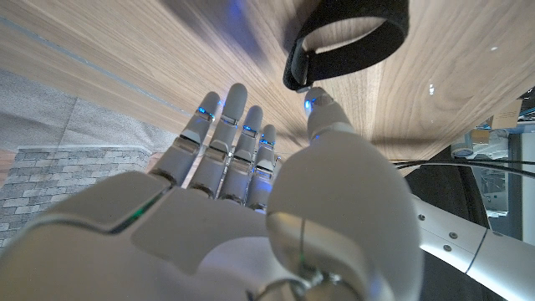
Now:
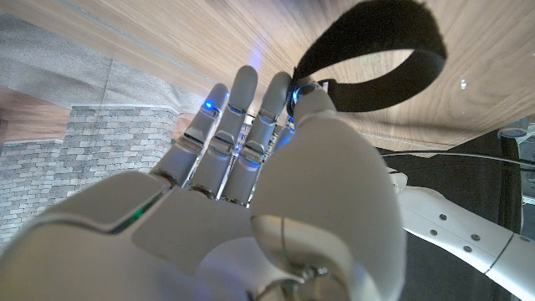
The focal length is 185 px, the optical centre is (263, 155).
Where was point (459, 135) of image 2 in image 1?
[430, 146]
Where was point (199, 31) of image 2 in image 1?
[172, 53]
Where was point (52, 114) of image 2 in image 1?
out of view
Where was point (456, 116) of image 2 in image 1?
[427, 126]
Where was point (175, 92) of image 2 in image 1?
[147, 131]
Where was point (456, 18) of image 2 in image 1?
[423, 15]
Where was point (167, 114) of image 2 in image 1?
[138, 154]
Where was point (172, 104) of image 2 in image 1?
[144, 143]
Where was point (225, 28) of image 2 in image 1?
[199, 47]
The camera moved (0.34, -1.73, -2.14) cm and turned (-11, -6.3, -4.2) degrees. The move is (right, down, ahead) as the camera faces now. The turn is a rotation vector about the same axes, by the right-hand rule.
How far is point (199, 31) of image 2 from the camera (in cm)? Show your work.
Same point in image 1: (172, 53)
Lens distortion: small, but non-square pixels can throw off triangulation
Depth by eye ≈ 20.5 cm
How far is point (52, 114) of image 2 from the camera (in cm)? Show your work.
Same point in image 1: out of view, so can't triangulate
Depth by eye ≈ 43.2 cm
